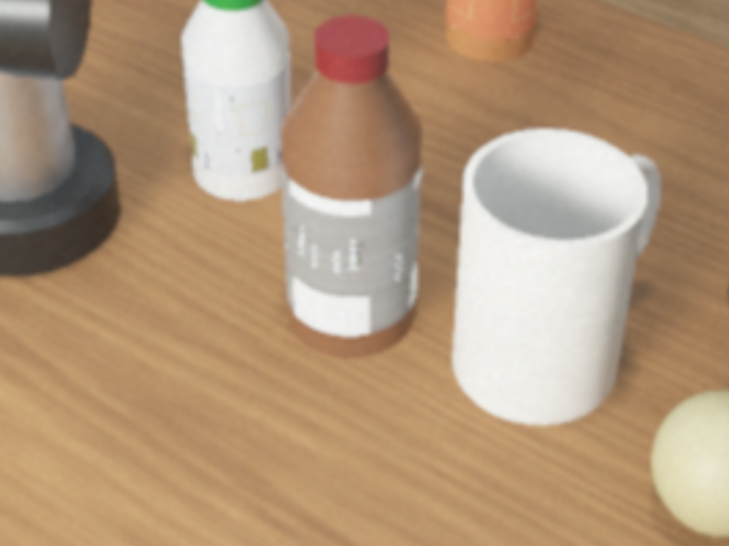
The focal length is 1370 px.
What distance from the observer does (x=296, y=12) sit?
0.836m

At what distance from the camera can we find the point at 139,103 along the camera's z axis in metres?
0.766

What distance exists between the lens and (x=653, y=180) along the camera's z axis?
0.599 metres

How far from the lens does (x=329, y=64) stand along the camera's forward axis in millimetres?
537

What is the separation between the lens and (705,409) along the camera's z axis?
1.740 feet

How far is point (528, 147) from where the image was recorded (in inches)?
22.90

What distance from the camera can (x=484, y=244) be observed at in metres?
0.545

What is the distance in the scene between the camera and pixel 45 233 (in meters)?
0.645

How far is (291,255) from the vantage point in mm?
604
